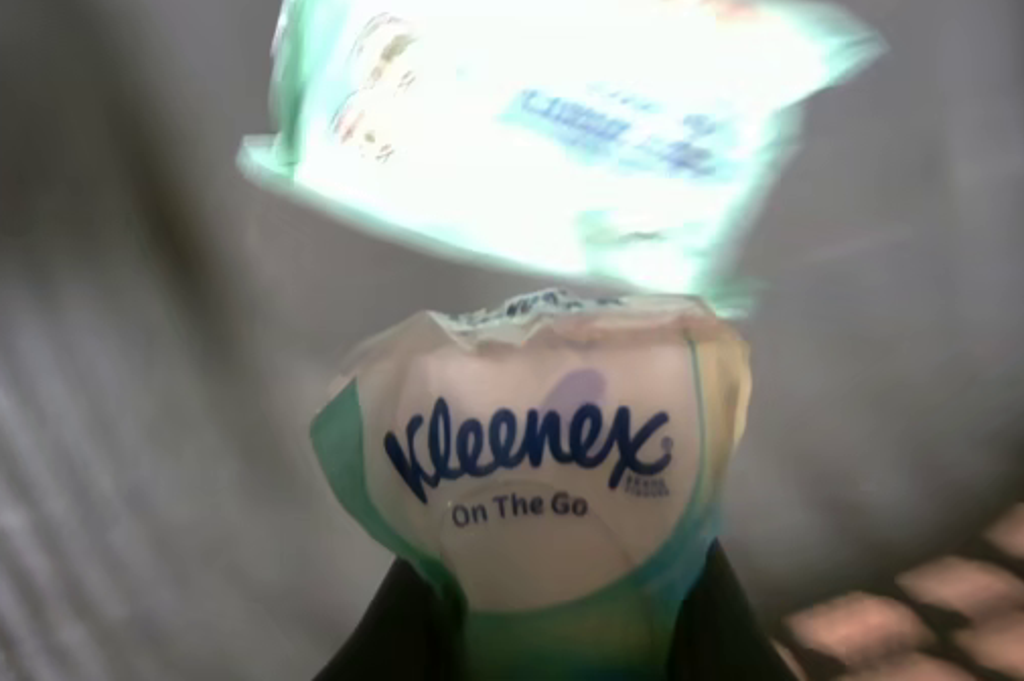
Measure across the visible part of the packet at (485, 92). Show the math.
Physical span: about 13.7 cm
Endpoints: (276, 55), (791, 146)
Span in pixels = sqrt((791 - 276)^2 + (146 - 55)^2) = 523 px
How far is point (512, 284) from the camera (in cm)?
18.1
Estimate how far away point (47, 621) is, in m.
0.186
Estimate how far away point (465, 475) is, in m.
0.071
